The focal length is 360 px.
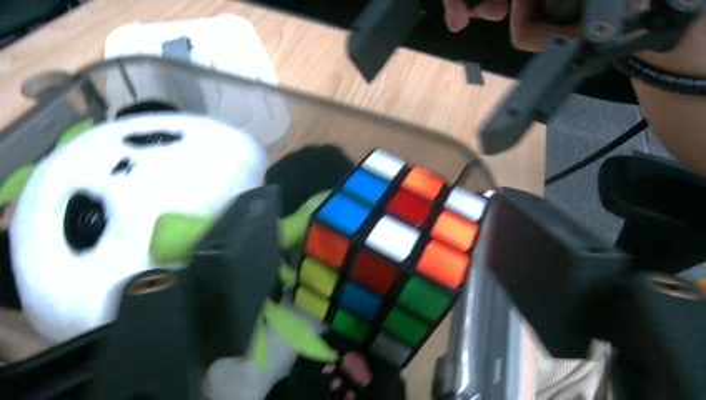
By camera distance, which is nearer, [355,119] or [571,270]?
[571,270]

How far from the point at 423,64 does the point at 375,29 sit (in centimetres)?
34.3

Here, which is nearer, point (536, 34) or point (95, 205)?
point (95, 205)

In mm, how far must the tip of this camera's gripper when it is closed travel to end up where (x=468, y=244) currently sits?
37

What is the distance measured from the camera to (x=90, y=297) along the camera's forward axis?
14.8 centimetres

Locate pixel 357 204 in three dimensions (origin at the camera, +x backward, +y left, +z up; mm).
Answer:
(-133, -1, -1)

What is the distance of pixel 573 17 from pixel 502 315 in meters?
0.155

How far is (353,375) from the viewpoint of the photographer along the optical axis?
13.8 centimetres

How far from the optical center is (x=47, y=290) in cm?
15.1

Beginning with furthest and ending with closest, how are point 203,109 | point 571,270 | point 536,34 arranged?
point 203,109, point 536,34, point 571,270

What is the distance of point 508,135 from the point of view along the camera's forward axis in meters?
0.118

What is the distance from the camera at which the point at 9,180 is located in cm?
17.1

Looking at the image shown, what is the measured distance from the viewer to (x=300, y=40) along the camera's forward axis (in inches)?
18.37

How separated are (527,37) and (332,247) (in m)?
0.168

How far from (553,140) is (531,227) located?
52.94 inches

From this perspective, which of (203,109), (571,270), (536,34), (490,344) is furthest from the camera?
(203,109)

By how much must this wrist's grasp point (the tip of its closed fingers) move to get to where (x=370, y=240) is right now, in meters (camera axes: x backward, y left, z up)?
(-0.010, 0.004, -0.006)

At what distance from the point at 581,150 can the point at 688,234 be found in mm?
988

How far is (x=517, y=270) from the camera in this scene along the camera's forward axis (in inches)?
3.40

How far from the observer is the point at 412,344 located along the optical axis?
13.6 centimetres

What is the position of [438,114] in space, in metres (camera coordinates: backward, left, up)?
(-0.408, -0.097, 0.097)

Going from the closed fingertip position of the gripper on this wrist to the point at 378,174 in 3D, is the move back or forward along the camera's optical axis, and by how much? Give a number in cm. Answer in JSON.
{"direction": "forward", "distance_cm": 3.1}

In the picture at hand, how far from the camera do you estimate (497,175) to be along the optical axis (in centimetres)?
35.6

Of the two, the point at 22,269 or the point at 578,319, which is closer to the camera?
the point at 578,319

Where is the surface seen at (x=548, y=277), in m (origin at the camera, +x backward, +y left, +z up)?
(-0.074, -0.040, -0.016)

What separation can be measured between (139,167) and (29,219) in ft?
0.171

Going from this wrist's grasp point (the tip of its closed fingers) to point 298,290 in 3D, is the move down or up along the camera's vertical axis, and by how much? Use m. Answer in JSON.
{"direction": "down", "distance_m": 0.029}
